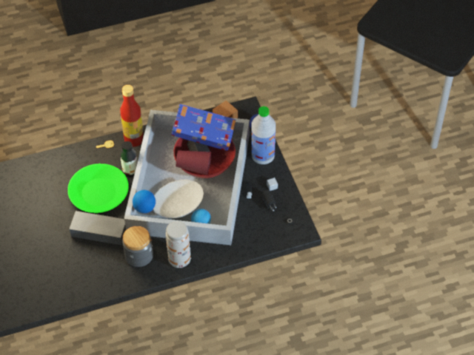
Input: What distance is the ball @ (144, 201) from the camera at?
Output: 3.04 m
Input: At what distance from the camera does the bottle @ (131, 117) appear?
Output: 3.18 m
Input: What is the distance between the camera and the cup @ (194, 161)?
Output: 3.12 m
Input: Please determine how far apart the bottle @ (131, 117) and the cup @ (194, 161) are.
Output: 0.23 m
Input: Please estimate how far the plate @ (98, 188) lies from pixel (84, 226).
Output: 0.16 m
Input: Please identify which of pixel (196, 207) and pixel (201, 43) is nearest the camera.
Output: Pixel (196, 207)
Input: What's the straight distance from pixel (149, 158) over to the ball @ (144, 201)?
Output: 0.25 m
